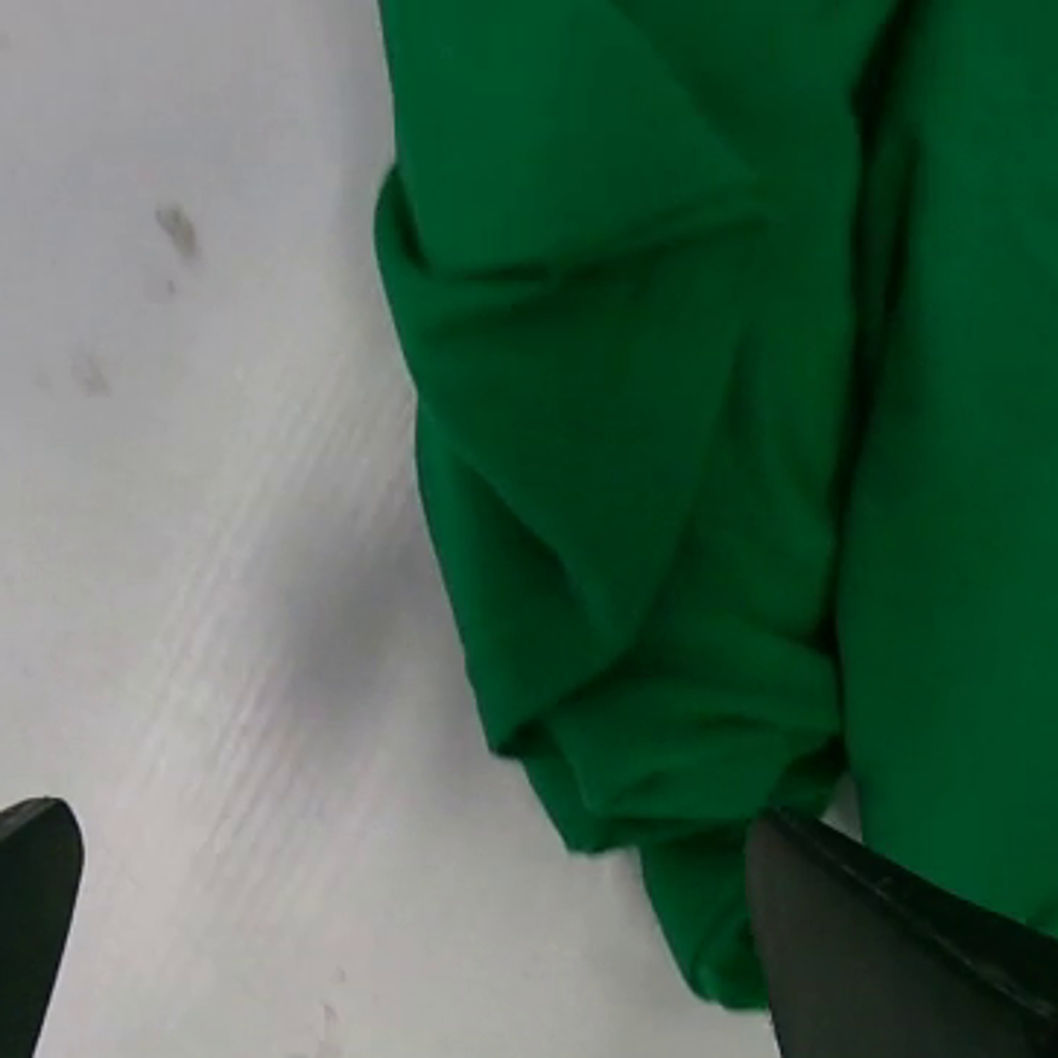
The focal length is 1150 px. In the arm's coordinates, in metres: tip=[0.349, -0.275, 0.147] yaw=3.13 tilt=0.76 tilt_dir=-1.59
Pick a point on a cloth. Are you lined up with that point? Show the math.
Cloth: pixel (904, 349)
Where the gripper would land if it went straight down: (429, 707)
Gap right in the image ≈ 0.090 m
Gap up in the image ≈ 0.074 m
Image right, in the arm's axes = (cos(yaw), sin(yaw)) = (cos(3.13), sin(3.13)) = (-1.000, 0.012)
Image up, in the arm's axes = (-sin(yaw), cos(yaw)) = (-0.012, -1.000)
Move = gap right · image right + gap up · image up = 0.090 · (-1.000, 0.012) + 0.074 · (-0.012, -1.000) = (-0.091, -0.073) m
Target = tip + move = (0.349, -0.275) + (-0.091, -0.073) = (0.258, -0.348) m
Length of the move = √((-0.091)² + (-0.073)²) = 0.117 m
Lined up (within 0.02 m)? 0.117 ≥ 0.02, so no
